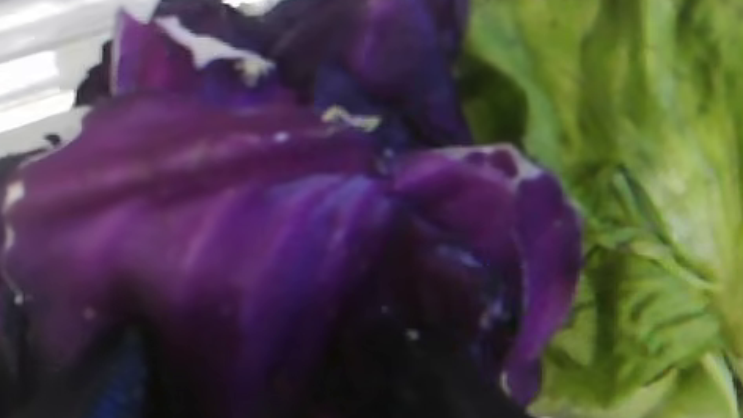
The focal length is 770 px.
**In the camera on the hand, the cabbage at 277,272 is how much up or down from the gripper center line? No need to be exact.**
1 inch up

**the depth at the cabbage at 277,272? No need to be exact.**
Approx. 4 inches

